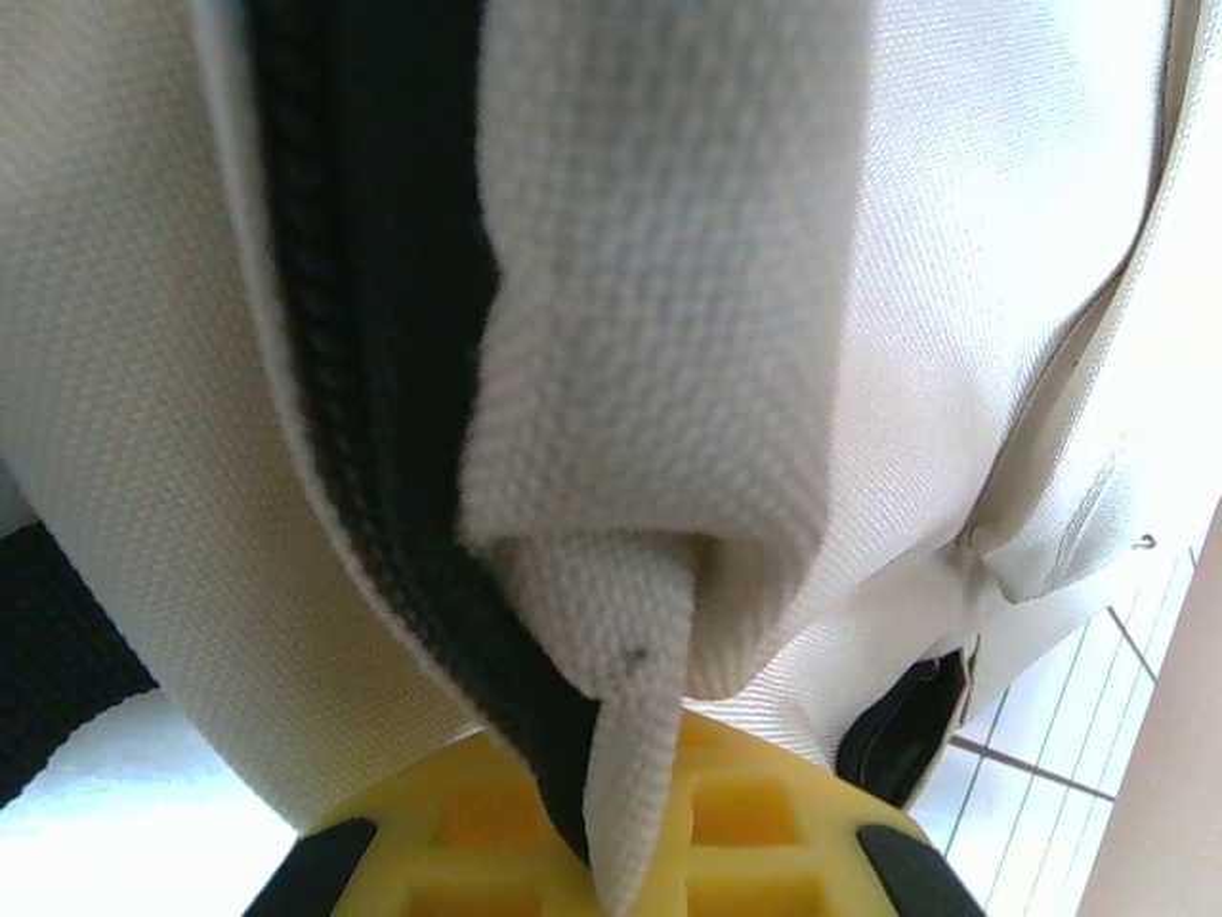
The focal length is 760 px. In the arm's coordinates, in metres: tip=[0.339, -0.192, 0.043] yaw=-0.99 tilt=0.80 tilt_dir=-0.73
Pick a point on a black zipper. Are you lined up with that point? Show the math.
Black zipper: pixel (363, 81)
Spot straight below the gripper: (463, 641)
Error right in the image: about -0.033 m
Error up in the image: about 0.068 m
Image right, in the arm's axes = (cos(yaw), sin(yaw)) = (cos(-0.99), sin(-0.99)) = (0.549, -0.836)
Image up, in the arm's axes = (-sin(yaw), cos(yaw)) = (0.836, 0.549)
Move = error right * image right + error up * image up = -0.033 * (0.549, -0.836) + 0.068 * (0.836, 0.549) = (0.039, 0.065) m
Goal = tip + move = (0.339, -0.192) + (0.039, 0.065) = (0.378, -0.127) m
Length of the move = sqrt(0.039^2 + 0.065^2) = 0.076 m
Lined up (within 0.02 m)? 0.076 >= 0.02, so no
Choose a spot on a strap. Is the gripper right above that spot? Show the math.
Strap: pixel (69, 667)
Spot straight below the gripper: (463, 641)
Error right in the image: about -0.050 m
Error up in the image: about 0.017 m, after correcting for the viewing angle (in raw pixels, the point is below the landing spot)
Image right, in the arm's axes = (cos(yaw), sin(yaw)) = (cos(-0.99), sin(-0.99)) = (0.549, -0.836)
Image up, in the arm's axes = (-sin(yaw), cos(yaw)) = (0.836, 0.549)
Move = error right * image right + error up * image up = -0.050 * (0.549, -0.836) + 0.017 * (0.836, 0.549) = (-0.013, 0.051) m
Goal = tip + move = (0.339, -0.192) + (-0.013, 0.051) = (0.326, -0.141) m
Length of the move = sqrt((-0.013)^2 + 0.051^2) = 0.053 m
Lined up (within 0.02 m)? 0.053 >= 0.02, so no
